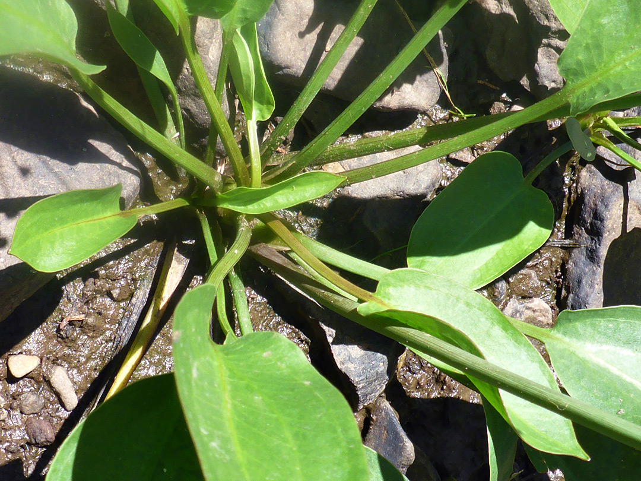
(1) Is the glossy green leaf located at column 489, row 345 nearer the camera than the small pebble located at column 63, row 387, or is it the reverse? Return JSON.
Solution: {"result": "glossy green leaf"}
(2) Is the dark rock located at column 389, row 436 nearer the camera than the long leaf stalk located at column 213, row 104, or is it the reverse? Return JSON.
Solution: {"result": "long leaf stalk"}
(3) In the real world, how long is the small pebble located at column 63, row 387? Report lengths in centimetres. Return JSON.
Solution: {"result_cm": 1.8}
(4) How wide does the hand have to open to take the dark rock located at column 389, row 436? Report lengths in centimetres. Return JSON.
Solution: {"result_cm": 1.7}
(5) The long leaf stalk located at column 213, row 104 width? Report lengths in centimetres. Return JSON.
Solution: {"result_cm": 0.5}
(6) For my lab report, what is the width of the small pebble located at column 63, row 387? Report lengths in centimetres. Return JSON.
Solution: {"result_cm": 0.7}
